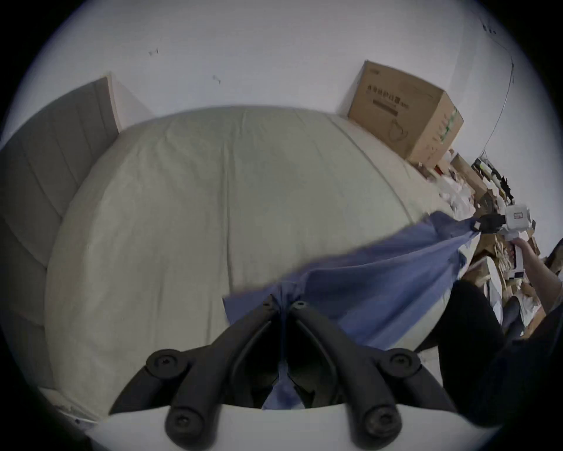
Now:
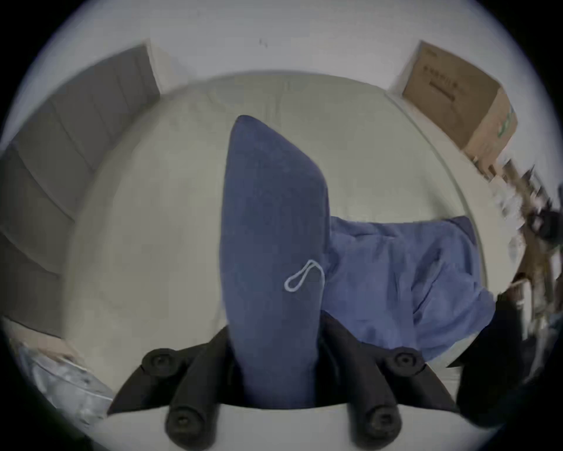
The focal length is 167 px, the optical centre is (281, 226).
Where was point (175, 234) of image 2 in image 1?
[146, 284]
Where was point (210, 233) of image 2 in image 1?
[183, 281]
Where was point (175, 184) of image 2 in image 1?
[137, 230]
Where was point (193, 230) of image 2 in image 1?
[165, 280]
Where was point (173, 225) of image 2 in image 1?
[142, 275]
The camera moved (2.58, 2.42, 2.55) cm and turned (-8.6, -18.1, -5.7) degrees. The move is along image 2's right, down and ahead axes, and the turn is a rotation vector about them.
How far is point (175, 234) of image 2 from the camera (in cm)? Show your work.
Same point in image 1: (146, 284)
Lens distortion: too large to triangulate
Estimated depth: about 22.5 cm
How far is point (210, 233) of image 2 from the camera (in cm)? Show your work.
Same point in image 1: (183, 281)
Lens distortion: too large to triangulate
Estimated depth: about 22.2 cm
